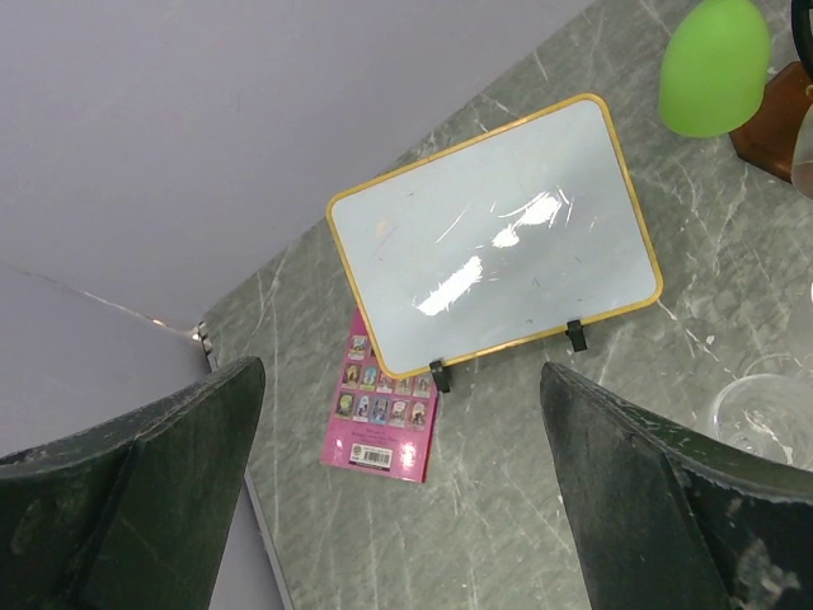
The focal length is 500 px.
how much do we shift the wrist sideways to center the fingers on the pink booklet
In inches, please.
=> For the pink booklet: 1.1 in left.
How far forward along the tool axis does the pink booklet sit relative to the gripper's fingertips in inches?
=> About 7.6 in.
